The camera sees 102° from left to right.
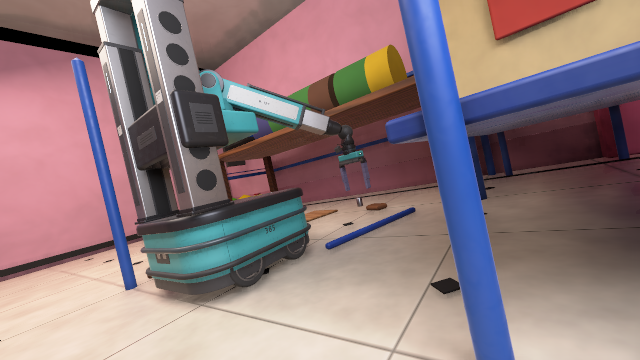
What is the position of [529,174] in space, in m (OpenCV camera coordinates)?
(1.395, -0.037, 1.746)

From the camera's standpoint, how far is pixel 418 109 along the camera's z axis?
2.407 meters

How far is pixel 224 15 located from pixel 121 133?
3.094 m

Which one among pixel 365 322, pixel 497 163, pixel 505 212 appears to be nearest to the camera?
pixel 365 322

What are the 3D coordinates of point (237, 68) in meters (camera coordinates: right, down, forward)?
(-1.183, -1.599, 3.761)

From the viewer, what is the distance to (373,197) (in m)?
2.359

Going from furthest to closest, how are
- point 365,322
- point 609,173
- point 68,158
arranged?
point 68,158 > point 609,173 > point 365,322

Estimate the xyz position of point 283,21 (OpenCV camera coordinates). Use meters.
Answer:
(-0.440, -1.910, 3.161)

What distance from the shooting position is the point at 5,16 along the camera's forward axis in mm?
2638

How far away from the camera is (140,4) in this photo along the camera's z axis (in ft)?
2.449

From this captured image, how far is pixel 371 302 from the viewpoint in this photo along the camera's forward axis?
0.580m

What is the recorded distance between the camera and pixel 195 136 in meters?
0.761

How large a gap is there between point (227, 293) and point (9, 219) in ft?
9.799

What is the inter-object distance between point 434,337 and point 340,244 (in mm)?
654

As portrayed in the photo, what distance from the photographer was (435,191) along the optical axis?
75.42 inches

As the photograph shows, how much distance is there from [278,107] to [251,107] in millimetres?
112

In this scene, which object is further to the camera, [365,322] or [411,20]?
[365,322]

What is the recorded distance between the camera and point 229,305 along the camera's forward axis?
733 millimetres

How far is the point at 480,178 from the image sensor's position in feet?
4.318

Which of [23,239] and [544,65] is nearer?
[544,65]

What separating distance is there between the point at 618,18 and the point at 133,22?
57.84 inches

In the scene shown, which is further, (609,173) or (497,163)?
(497,163)

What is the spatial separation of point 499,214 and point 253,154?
243.5 cm
